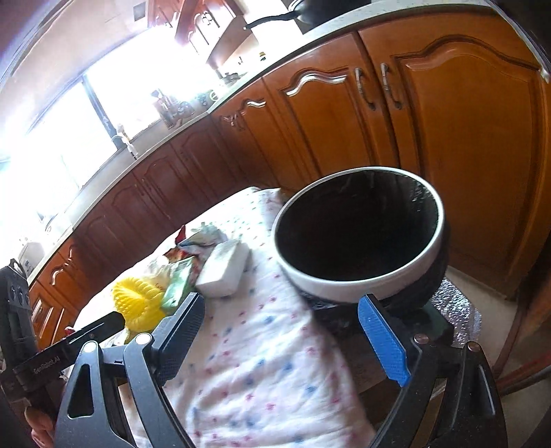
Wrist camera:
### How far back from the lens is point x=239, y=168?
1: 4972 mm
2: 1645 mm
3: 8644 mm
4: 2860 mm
2: 1645 mm

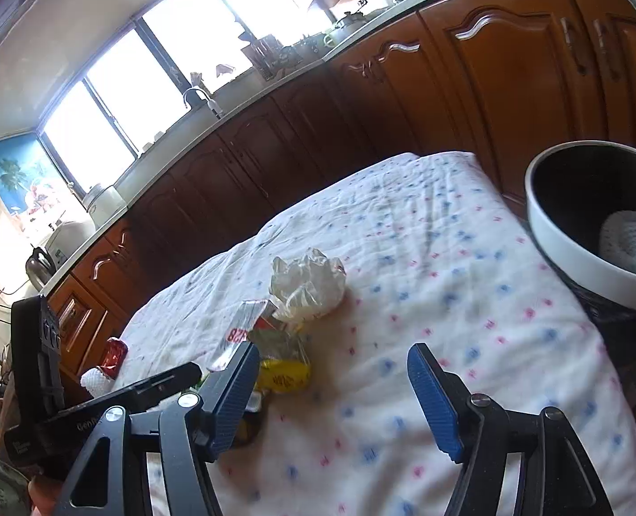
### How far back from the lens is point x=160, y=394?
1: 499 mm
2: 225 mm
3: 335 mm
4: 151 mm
4: 151 mm

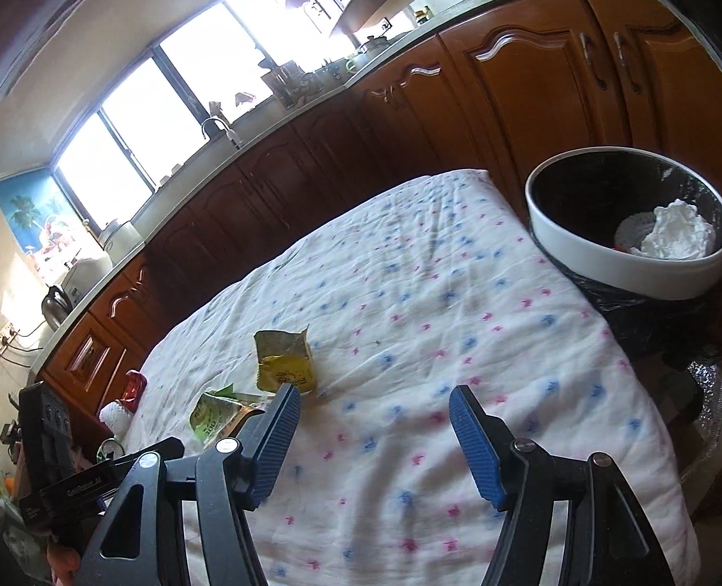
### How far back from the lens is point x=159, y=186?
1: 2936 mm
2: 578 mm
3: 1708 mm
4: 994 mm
3: 1708 mm

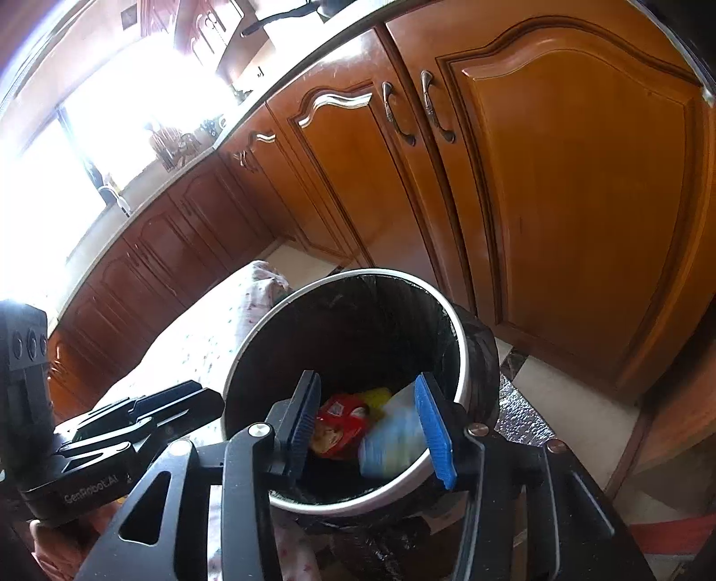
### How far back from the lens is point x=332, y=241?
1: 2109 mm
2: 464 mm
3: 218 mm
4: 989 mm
4: 989 mm

